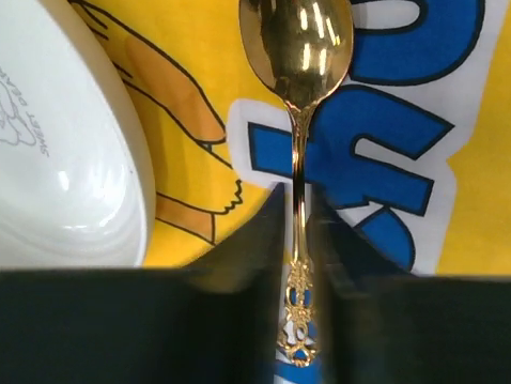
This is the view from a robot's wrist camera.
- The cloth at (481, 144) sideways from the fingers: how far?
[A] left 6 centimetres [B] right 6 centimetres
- [B] right 6 centimetres
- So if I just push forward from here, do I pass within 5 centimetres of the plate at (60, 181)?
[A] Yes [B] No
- [B] No
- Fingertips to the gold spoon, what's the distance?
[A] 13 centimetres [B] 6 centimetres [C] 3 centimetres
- [B] 6 centimetres
